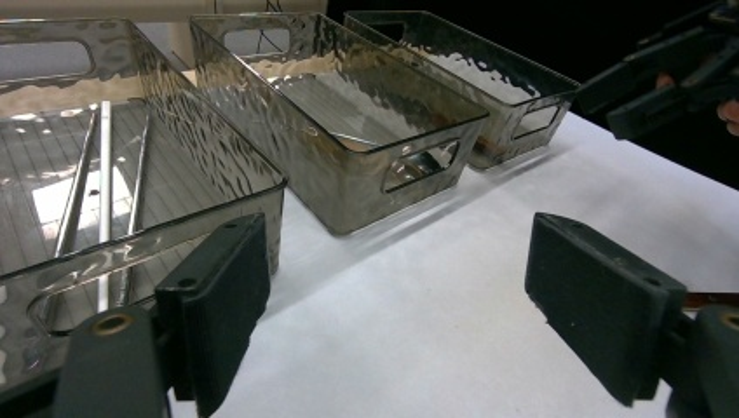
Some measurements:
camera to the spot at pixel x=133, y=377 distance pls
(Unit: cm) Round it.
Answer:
5 cm
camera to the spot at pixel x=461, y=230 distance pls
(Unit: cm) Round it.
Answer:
31 cm
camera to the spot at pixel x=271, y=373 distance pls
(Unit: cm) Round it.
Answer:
20 cm
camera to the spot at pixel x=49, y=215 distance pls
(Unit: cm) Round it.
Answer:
25 cm
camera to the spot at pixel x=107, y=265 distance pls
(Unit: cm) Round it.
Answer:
15 cm
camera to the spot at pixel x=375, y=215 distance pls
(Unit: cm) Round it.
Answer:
29 cm
